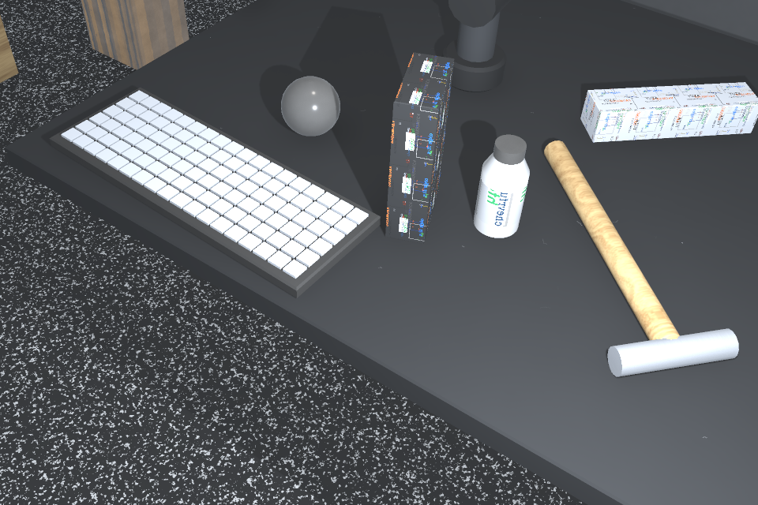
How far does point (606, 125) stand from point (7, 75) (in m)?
1.94

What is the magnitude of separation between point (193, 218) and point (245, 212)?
0.05m

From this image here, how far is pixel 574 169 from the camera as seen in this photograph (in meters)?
0.87

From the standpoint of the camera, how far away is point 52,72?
7.735 feet

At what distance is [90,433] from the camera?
1524 millimetres

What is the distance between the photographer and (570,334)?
2.441 ft

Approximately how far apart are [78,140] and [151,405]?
809 mm

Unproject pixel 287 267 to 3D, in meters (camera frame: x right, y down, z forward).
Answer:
(-0.086, 0.014, 0.766)

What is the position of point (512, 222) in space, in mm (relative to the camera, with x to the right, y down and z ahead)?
(133, -30, 819)

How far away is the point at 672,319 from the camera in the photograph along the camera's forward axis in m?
0.76

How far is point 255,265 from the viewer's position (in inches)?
30.44

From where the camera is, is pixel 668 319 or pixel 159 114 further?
pixel 159 114

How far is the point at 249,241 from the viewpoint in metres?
0.79

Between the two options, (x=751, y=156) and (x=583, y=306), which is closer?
(x=583, y=306)

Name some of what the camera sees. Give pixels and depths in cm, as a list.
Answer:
- bottle (502, 188): 78.3 cm
- box (418, 145): 73.6 cm

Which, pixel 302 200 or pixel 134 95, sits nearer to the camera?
pixel 302 200

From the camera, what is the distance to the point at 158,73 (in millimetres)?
1015

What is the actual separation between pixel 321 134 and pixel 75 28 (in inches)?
74.66
